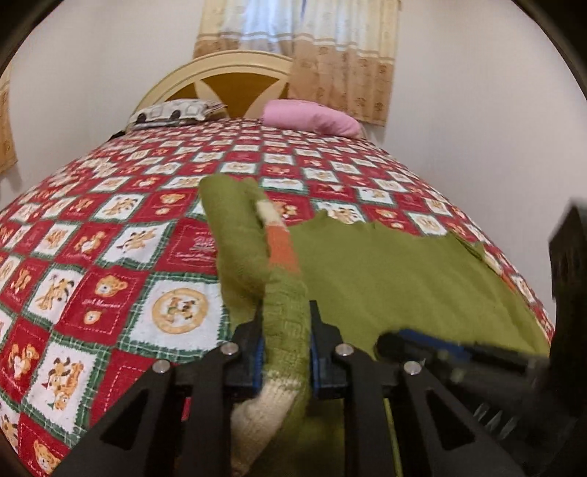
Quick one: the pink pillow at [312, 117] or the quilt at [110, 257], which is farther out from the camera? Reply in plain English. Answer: The pink pillow is deeper.
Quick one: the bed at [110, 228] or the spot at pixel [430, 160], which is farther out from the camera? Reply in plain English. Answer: The spot at pixel [430, 160] is deeper.
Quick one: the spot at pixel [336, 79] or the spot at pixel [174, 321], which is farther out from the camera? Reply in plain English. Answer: The spot at pixel [336, 79] is deeper.
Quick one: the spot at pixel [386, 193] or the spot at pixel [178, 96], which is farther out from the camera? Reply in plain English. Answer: The spot at pixel [178, 96] is deeper.
